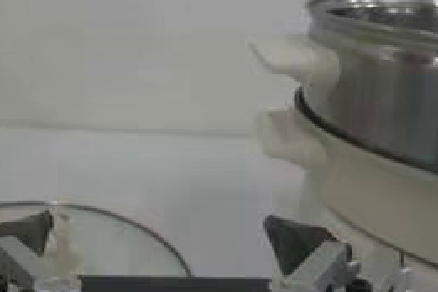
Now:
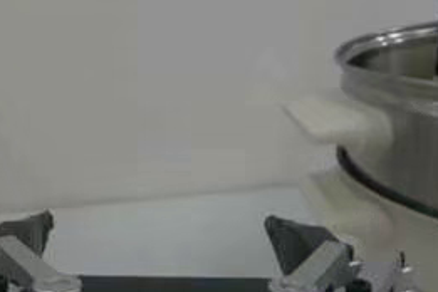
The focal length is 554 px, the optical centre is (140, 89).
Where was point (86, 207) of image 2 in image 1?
[65, 130]
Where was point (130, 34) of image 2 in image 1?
out of view
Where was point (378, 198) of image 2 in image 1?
[326, 134]
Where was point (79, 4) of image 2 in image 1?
out of view
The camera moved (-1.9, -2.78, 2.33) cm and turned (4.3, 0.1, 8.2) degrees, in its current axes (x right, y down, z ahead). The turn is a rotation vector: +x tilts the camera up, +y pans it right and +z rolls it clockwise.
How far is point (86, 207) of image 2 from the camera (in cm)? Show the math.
Same point in image 1: (65, 130)
Lens distortion: small
With the camera's turn undone = (65, 130) rotated by (-4.3, -0.1, -8.2) degrees = (73, 182)
Shift in y = 182 - 207 = -25 px
Pixels from centre = 182 - 89 = 93 px
Depth = (focal length * move down - pixels from centre * move ahead) / shift = (554 * (-2.78) - 93 * 2.33) / (-25) = (-1540.12 - 216.69) / (-25) = -1756.81 / (-25) = 70.3 cm
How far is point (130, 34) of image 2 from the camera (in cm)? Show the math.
Same point in image 1: out of view, so can't triangulate
Depth by eye: about 70.1 cm
